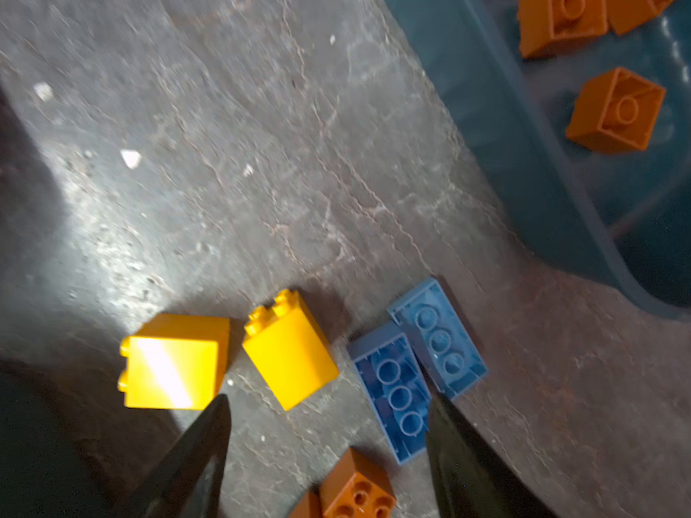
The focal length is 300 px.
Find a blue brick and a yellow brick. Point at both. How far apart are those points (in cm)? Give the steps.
Blue brick: pixel (381, 353), depth ≈ 16.3 cm
Yellow brick: pixel (286, 346), depth ≈ 14.4 cm
Gap in the image plane ≈ 5.0 cm
Depth gap = 16.3 − 14.4 = 1.9 cm
Straight-line distance = √(gap in the image plane² + depth gap²) = √(5.0² + 1.9²) = 5.3 cm
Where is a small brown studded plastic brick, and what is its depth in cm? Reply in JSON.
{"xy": [357, 492], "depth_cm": 16.5}
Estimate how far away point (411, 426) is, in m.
0.169
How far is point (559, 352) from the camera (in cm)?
19.9
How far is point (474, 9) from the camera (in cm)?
10.3
